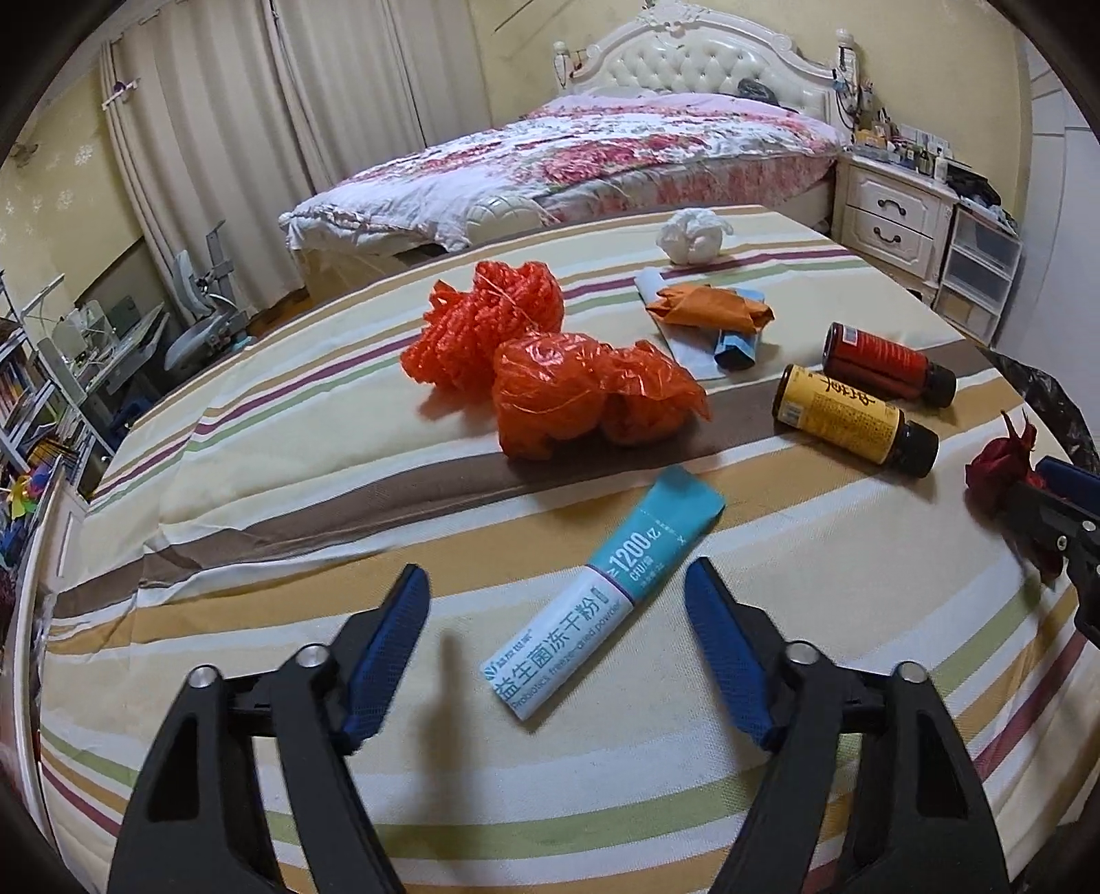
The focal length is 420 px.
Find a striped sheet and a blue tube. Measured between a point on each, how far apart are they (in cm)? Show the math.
Striped sheet: pixel (265, 507), depth ≈ 17.3 cm
Blue tube: pixel (662, 529), depth ≈ 12.6 cm
Offset across the image ≈ 17.7 cm
Depth offset = 17.3 - 12.6 = 4.7 cm
Distance = sqrt(offset across the image^2 + depth offset^2) = sqrt(17.7^2 + 4.7^2) = 18.3 cm
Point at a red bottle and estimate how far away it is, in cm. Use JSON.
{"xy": [876, 364], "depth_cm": 14.4}
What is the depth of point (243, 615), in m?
0.135
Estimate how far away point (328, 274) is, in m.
1.402
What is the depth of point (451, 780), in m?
0.092
